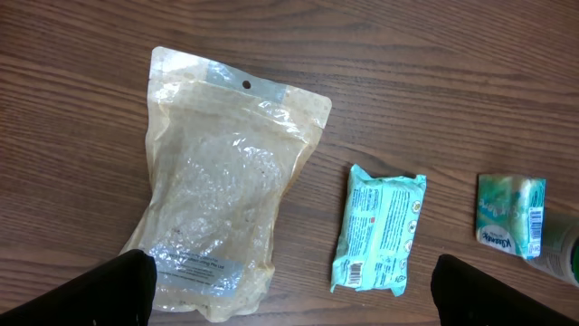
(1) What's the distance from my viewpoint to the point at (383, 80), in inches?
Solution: approx. 11.6 inches
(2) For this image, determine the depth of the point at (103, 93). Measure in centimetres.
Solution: approx. 26.2 centimetres
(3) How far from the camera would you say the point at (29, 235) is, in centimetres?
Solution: approx. 26.4 centimetres
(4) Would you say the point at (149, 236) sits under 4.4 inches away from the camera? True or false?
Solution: false
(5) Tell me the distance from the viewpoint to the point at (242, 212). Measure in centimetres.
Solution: approx. 25.2 centimetres
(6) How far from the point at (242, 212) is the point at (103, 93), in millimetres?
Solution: approx. 165 millimetres
